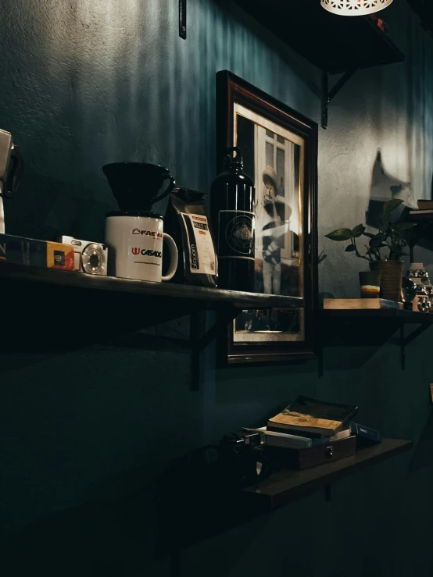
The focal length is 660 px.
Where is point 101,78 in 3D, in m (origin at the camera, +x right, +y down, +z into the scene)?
(-0.27, -0.49, 1.55)

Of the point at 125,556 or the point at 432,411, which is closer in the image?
the point at 125,556

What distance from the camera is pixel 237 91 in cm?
204

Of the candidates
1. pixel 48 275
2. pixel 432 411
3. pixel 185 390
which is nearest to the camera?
pixel 48 275

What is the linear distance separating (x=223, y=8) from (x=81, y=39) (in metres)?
0.71

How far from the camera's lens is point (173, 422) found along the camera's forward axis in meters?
1.75

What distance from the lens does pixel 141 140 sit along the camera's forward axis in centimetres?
167

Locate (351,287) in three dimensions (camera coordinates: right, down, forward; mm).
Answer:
(581, -3, 2846)

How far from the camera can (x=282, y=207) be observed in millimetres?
2316

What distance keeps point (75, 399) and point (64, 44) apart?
0.77 meters

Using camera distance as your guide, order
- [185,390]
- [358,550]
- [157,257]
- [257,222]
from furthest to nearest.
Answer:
[358,550] → [257,222] → [185,390] → [157,257]

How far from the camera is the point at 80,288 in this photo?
3.83ft

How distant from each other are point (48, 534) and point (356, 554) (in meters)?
1.85

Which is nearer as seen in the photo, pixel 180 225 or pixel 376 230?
pixel 180 225

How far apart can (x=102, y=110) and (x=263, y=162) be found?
30.6 inches

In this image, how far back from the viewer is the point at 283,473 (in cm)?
191

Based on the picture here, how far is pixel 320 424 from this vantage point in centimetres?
206

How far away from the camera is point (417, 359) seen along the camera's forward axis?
360 centimetres

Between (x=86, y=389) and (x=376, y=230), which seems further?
(x=376, y=230)

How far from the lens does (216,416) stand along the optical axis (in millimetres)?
1935

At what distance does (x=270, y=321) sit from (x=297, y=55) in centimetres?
102

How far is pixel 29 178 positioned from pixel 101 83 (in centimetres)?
34

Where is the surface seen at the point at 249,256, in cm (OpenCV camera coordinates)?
(9, -8, 171)
